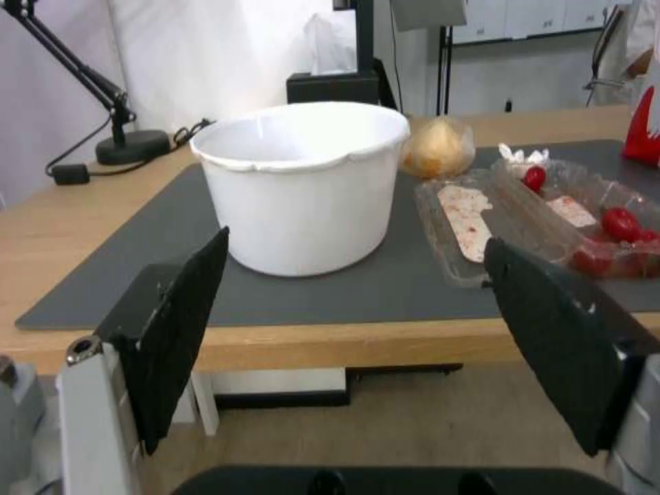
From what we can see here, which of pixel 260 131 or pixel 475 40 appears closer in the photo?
pixel 260 131

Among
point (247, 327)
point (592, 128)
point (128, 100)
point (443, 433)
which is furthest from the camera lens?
point (443, 433)

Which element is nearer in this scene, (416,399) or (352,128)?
(352,128)

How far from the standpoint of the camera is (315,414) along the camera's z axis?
121.6 centimetres

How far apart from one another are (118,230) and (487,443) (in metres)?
1.134

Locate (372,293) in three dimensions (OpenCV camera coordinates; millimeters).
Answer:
(39, 30, 298)

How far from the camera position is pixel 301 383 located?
1.240 meters

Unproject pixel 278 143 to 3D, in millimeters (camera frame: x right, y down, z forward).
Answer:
(-67, -106, 448)

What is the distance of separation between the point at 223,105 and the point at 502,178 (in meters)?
0.698

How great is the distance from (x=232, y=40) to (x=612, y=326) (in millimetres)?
890

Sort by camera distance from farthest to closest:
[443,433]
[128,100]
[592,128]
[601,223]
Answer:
[443,433], [128,100], [592,128], [601,223]

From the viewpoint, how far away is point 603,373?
0.245 ft

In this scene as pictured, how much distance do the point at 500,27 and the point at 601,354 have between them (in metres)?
3.520

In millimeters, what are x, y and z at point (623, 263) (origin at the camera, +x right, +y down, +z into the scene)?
(247, 9, 277)

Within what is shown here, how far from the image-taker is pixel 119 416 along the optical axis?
2.59 inches

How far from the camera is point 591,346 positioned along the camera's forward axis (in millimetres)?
77

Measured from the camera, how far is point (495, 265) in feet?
0.376

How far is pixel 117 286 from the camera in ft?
1.078

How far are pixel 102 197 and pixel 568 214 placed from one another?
64.5 cm

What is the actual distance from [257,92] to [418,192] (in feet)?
1.856

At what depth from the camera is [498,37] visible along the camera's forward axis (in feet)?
9.668

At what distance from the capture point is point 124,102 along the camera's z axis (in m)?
0.696

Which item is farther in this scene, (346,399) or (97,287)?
(346,399)
